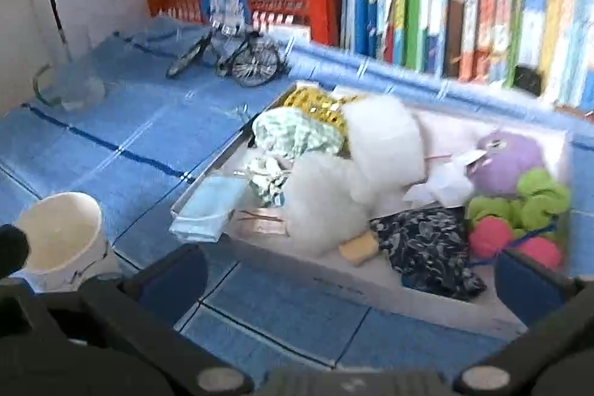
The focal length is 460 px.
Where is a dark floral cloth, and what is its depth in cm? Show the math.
Pixel: (425, 245)
Edges: (392, 267), (467, 247)
Size in the image = √((467 − 392)² + (267 − 247)²) = 78 px
Actual size ≈ 5.5 cm
Distance from the camera = focal length × actual size ÷ size in the image = 460 × 5.5 ÷ 78 = 32.4 cm
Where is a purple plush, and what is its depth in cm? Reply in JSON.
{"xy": [507, 156], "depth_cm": 38.2}
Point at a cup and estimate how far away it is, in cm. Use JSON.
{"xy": [65, 239], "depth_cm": 27.3}
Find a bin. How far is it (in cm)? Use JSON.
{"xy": [458, 309], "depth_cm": 26.8}
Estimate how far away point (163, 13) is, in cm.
70.9
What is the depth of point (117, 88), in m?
0.564
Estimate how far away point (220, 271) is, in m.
0.327
